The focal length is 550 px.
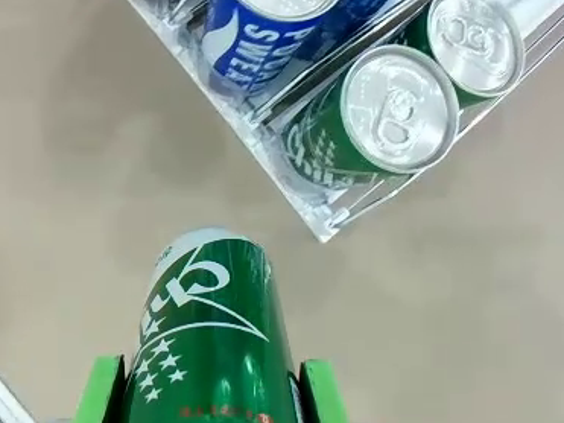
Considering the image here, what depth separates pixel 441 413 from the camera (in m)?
0.37

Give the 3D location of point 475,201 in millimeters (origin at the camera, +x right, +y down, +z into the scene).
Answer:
(139, -8, 378)

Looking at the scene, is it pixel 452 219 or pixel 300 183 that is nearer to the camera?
pixel 300 183

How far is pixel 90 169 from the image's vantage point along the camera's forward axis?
12.87 inches

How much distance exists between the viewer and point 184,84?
1.116 ft

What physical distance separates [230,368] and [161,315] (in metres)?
0.04

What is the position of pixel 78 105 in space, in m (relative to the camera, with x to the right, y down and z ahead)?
(-0.127, -0.068, 0.326)

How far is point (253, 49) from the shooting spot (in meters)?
0.24

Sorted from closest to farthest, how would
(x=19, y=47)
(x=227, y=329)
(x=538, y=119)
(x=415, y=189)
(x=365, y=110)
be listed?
(x=227, y=329) < (x=365, y=110) < (x=19, y=47) < (x=415, y=189) < (x=538, y=119)

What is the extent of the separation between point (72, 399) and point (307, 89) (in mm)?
251

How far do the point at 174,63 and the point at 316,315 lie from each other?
0.19 metres

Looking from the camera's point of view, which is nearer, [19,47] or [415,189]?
[19,47]

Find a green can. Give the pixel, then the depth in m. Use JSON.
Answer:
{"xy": [205, 396], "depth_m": 0.107}

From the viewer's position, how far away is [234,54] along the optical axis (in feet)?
0.85

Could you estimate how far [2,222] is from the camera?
0.31 metres

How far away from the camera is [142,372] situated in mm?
125

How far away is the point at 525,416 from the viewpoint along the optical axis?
386 mm

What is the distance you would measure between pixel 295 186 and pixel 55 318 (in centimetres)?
17.2
